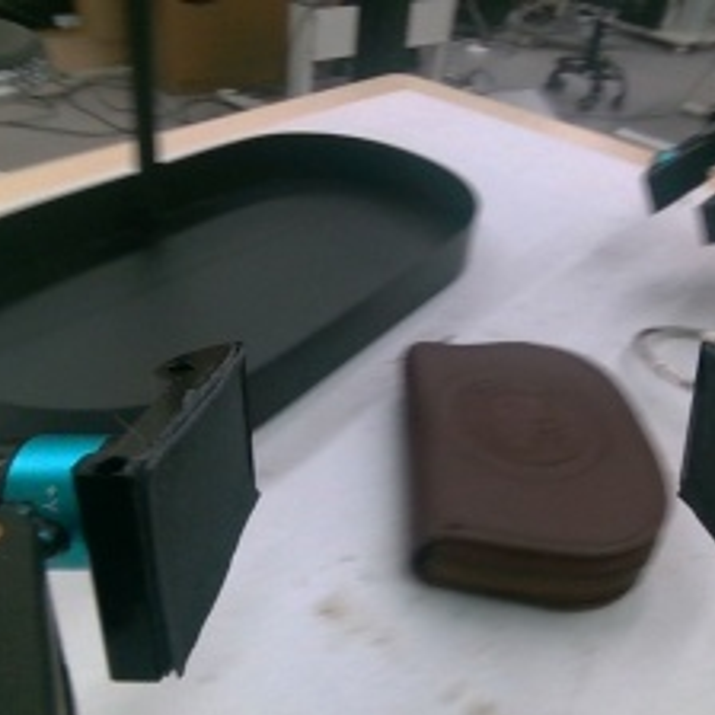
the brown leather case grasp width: 8.2 centimetres
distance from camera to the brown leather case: 22.8 centimetres
